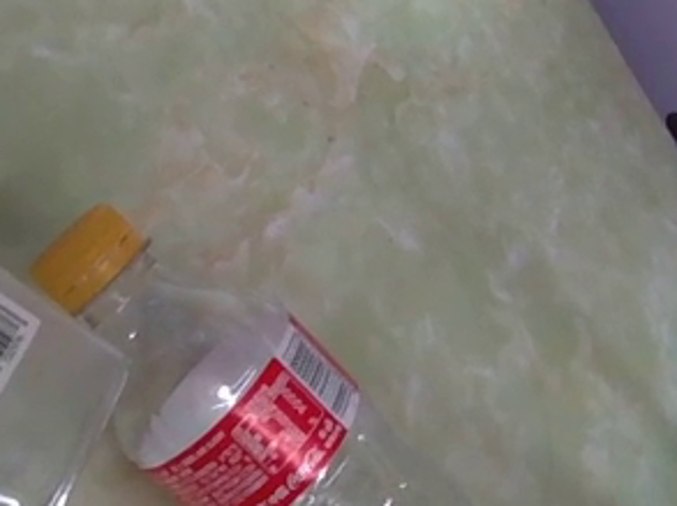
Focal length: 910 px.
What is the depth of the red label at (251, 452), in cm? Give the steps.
Physical span ≈ 2.9 cm
Opposite edges: (223, 421), (294, 500)
Apparent span = sqrt((294 - 223)^2 + (500 - 421)^2) = 106 px
Distance from the camera = focal length * physical span / apparent span = 910 * 2.9 / 106 = 24.9 cm
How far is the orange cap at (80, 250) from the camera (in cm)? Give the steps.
Physical span ≈ 1.9 cm
Opposite edges: (64, 234), (111, 281)
Apparent span = sqrt((111 - 64)^2 + (281 - 234)^2) = 66 px
Distance from the camera = focal length * physical span / apparent span = 910 * 1.9 / 66 = 26.2 cm
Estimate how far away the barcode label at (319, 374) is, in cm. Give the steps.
Physical span ≈ 2.9 cm
Opposite edges: (287, 339), (354, 412)
Apparent span = sqrt((354 - 287)^2 + (412 - 339)^2) = 99 px
Distance from the camera = focal length * physical span / apparent span = 910 * 2.9 / 99 = 26.7 cm
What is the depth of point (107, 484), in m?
0.266
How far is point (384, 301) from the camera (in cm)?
37.8
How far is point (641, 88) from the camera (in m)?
0.657
